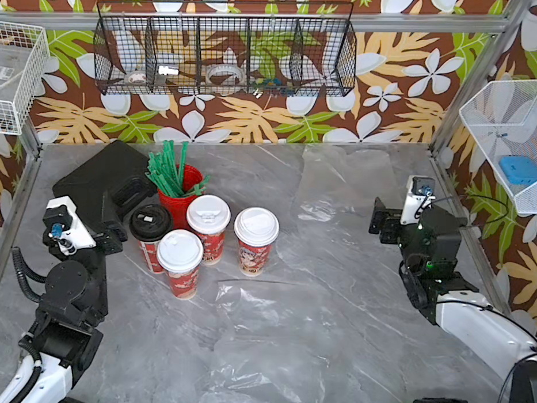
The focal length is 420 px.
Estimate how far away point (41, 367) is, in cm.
54.8
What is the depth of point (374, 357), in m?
0.863
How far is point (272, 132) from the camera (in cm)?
123.6
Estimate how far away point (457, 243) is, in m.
0.646
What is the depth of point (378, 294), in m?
0.955
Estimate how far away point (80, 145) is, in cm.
126.9
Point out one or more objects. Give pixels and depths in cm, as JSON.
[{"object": "black lid red cup", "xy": [148, 222], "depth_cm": 84.9}, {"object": "red straw holder cup", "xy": [191, 175], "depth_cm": 98.8}, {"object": "green wrapped straws bundle", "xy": [168, 175], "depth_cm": 97.0}, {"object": "black wire basket", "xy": [257, 46], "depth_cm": 97.7}]
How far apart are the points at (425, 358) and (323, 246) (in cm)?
31.2
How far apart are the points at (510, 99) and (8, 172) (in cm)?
125.3
